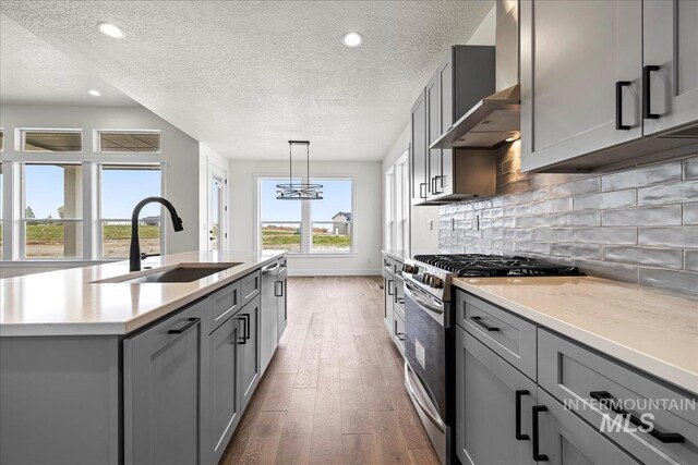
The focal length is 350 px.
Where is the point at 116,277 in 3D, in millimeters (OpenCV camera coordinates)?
(-1102, 212, 1661)

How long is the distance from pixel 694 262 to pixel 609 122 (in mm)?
522

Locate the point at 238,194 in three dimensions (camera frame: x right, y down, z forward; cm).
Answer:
(-252, -87, 798)

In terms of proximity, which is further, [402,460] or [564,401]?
[402,460]

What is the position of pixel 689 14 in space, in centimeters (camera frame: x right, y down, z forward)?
(76, -49, 78)

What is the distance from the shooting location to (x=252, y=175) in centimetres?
800

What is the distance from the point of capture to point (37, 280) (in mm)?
1505

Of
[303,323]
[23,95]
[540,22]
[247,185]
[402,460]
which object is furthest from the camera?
[247,185]

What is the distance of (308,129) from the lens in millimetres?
5520

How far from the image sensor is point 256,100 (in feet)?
14.2

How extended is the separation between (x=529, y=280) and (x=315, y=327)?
2.82 m

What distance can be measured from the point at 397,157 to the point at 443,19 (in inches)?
138

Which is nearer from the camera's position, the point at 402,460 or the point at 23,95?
the point at 402,460

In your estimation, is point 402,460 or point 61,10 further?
point 61,10

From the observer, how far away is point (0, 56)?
3.87 meters

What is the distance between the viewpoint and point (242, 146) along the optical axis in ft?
21.9

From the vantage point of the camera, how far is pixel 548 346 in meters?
0.88

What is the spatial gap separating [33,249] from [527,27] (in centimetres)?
775

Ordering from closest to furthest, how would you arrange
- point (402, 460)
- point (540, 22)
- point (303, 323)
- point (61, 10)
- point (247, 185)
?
point (540, 22), point (402, 460), point (61, 10), point (303, 323), point (247, 185)

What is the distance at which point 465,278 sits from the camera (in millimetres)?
1479

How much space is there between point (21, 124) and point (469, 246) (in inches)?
288

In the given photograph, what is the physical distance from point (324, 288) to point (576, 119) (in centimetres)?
556

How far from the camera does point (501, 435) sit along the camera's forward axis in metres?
1.13
